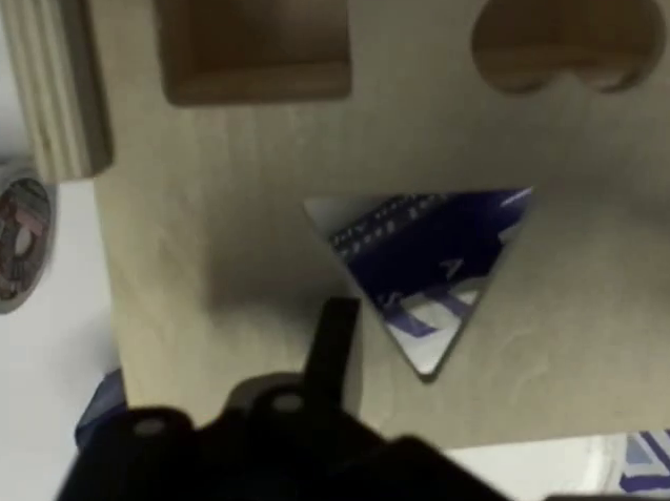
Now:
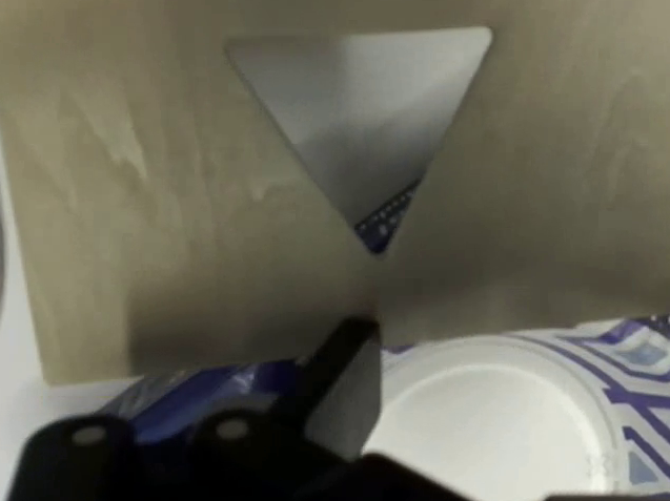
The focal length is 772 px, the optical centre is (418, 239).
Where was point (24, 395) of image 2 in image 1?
[72, 338]
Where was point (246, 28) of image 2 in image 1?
moved
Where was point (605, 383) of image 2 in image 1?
hidden
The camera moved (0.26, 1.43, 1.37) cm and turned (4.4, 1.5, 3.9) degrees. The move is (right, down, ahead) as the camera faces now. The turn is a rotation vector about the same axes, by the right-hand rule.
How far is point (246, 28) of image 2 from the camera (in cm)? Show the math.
Match in image 1: it moved, so can't triangulate
Depth ≈ 13.4 cm
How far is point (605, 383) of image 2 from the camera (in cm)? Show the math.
Match in image 1: hidden, so can't triangulate
Depth ≈ 24.0 cm
